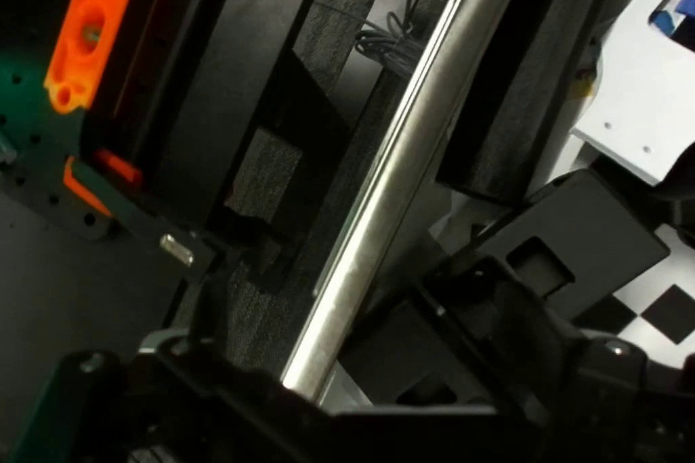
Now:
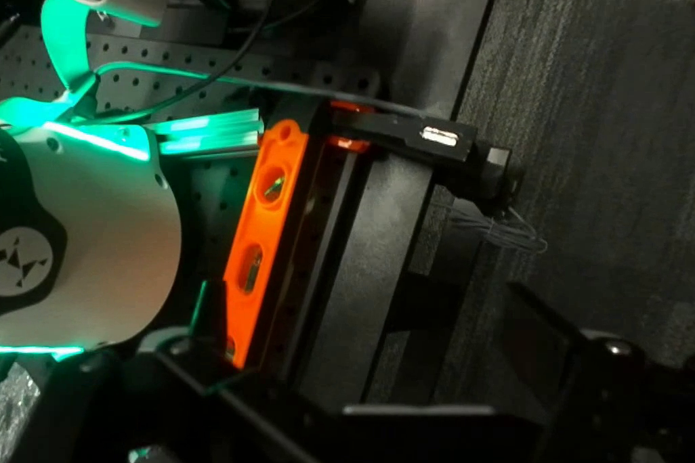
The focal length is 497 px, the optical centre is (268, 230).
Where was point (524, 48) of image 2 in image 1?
out of view
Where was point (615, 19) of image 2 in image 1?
out of view
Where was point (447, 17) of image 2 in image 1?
out of view
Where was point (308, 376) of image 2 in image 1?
[191, 91]
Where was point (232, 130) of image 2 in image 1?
out of view
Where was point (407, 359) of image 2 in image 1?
[284, 204]
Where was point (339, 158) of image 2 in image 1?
out of view
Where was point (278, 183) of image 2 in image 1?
out of view
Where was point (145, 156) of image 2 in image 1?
out of view
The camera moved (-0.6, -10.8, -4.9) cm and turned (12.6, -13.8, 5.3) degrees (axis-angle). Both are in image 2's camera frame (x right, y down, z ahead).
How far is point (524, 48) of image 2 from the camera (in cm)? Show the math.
Match in image 1: out of view, so can't triangulate
Depth by eye ≈ 96.6 cm
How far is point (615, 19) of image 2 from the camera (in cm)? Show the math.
Match in image 1: out of view, so can't triangulate
Depth by eye ≈ 89.5 cm
